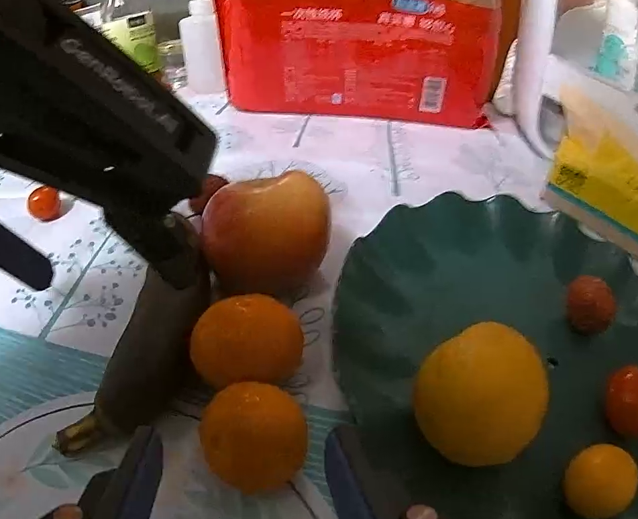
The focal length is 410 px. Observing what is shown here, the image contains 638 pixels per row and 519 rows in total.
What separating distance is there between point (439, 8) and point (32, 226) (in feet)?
1.34

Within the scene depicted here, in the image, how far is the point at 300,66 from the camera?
38.2cm

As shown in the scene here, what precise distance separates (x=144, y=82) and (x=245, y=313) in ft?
0.30

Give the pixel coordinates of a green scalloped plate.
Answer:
[463, 257]

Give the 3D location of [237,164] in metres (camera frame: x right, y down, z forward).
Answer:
(-0.065, -0.080, 0.330)

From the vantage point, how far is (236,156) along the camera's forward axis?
13.51 inches

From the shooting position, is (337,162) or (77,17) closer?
(77,17)

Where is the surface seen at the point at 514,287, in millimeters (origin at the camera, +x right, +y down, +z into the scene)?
(118, 12, 227)

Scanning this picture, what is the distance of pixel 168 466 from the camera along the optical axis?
0.14 metres

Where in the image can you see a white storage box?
[630,41]

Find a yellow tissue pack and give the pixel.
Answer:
(610, 189)

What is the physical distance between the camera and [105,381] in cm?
14.6

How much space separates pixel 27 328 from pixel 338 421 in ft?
0.59

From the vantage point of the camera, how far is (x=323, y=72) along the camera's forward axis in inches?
15.21

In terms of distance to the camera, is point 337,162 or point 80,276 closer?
point 80,276

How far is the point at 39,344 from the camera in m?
0.18

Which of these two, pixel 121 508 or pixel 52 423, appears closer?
pixel 121 508

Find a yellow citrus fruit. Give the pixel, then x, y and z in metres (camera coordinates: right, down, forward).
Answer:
[481, 392], at (0.057, 0.042, 0.127)

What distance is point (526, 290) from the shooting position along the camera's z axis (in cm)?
22.7

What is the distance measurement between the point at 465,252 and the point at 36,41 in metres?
0.24

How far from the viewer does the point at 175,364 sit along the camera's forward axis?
6.09 inches
